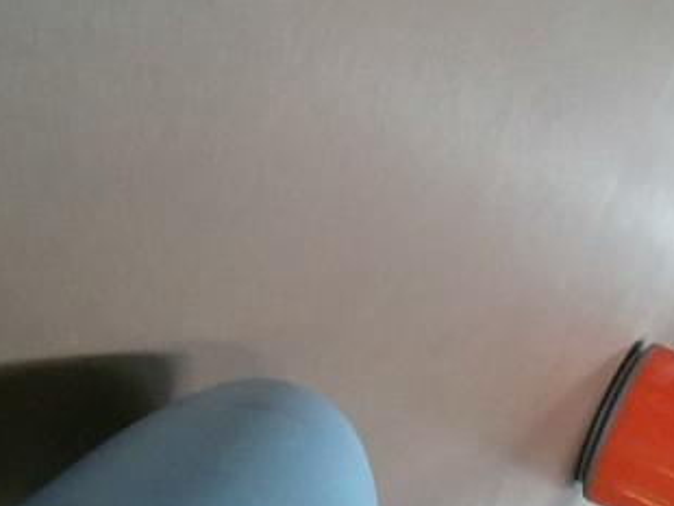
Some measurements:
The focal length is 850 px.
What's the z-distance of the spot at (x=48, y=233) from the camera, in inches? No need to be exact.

~6 in

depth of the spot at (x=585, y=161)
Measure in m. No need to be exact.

~0.44 m

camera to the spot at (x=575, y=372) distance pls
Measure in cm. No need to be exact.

~62 cm

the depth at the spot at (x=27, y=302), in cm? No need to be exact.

~16 cm

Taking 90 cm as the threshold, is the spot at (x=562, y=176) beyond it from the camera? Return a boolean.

False

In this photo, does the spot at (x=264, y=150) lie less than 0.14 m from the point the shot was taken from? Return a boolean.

False

